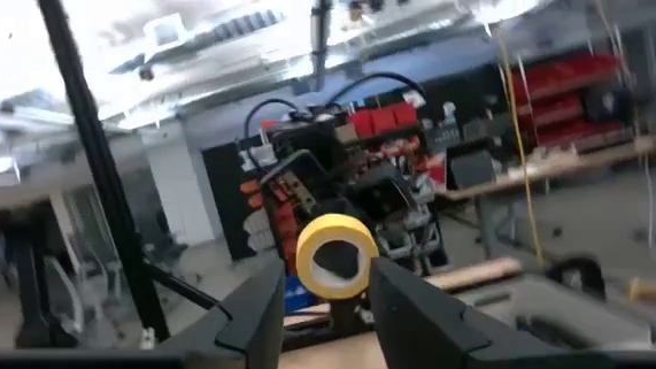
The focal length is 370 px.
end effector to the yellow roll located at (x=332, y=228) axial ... 15.6cm
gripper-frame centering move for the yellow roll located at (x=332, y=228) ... right by 2.1cm, down by 5.4cm
